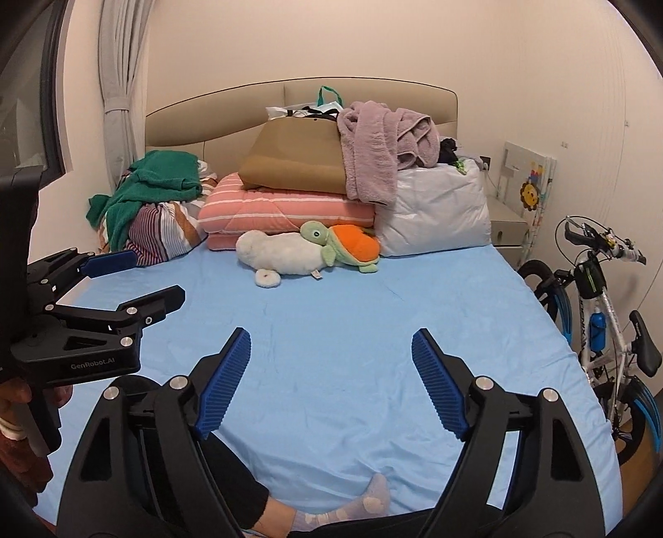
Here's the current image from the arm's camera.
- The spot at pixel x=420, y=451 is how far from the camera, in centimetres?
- 35 centimetres
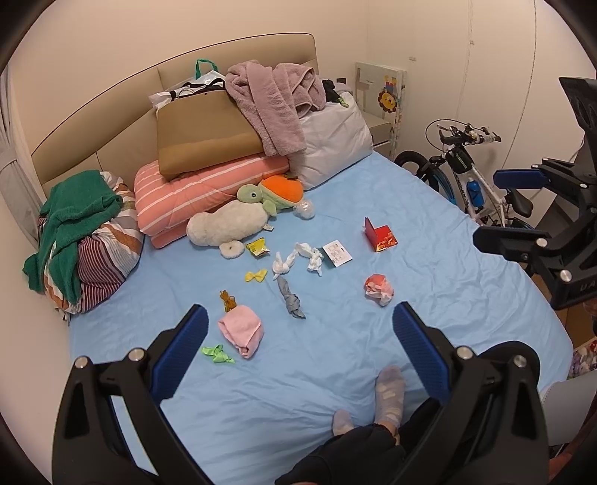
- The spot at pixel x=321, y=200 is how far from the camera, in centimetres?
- 88 centimetres
